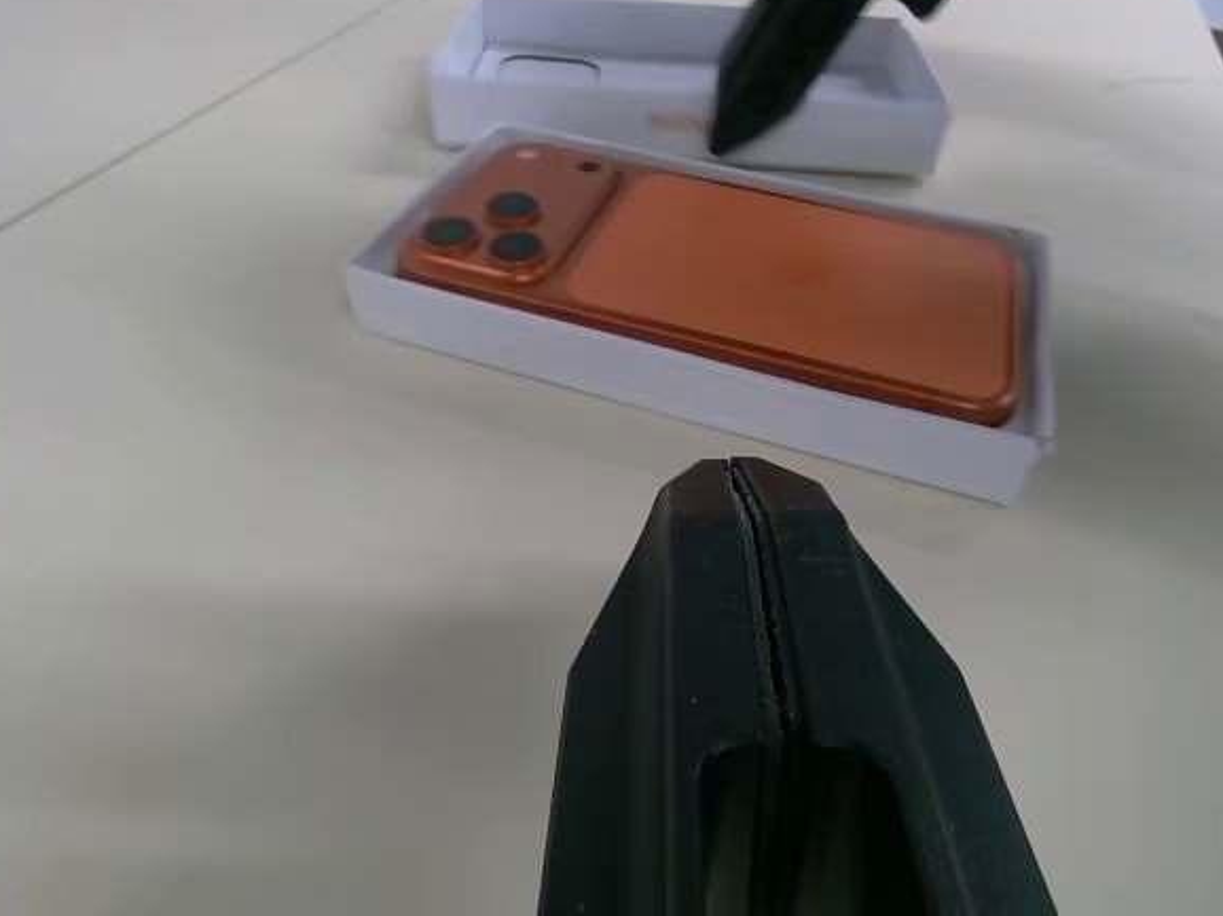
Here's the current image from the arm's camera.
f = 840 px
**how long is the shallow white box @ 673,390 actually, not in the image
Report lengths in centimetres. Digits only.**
18

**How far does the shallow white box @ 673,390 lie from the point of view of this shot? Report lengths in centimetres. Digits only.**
21

